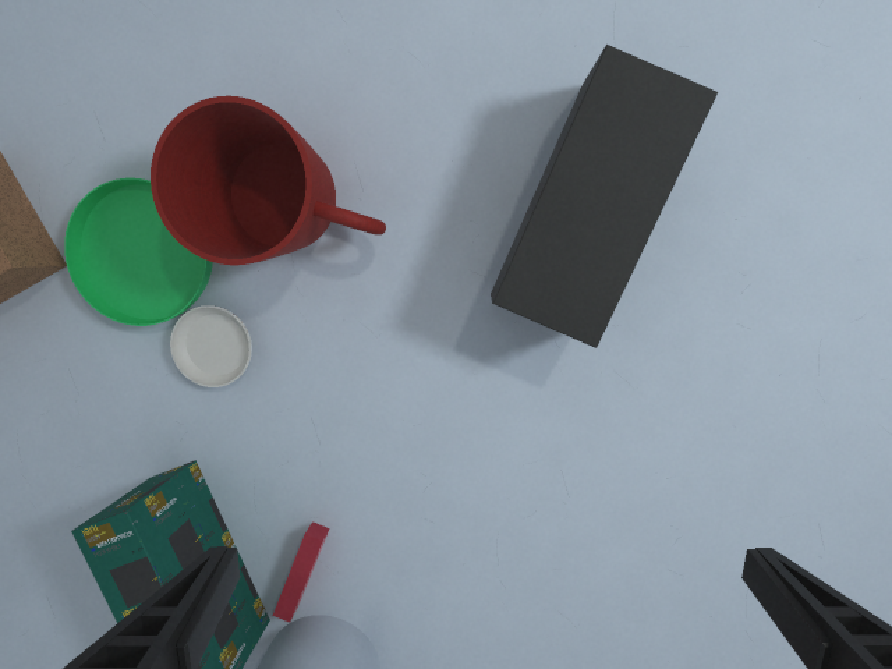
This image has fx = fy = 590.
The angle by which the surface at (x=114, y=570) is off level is 0 degrees.
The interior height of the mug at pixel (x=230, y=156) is 0.088 m.
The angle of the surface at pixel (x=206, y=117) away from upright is 4 degrees.
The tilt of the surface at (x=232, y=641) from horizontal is 90 degrees.
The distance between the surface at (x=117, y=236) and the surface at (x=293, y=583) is 0.300 m.
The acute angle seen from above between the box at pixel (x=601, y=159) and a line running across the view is 67 degrees.
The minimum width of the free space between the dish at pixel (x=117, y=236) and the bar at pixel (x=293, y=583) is 0.192 m.
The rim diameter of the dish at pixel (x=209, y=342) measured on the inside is 0.060 m.
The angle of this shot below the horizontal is 81 degrees.
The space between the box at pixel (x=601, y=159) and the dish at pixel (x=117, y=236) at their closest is 0.210 m.
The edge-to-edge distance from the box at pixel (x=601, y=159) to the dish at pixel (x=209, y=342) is 0.184 m.
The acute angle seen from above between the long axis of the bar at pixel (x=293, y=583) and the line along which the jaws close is 68 degrees.
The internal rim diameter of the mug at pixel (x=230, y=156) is 0.091 m.
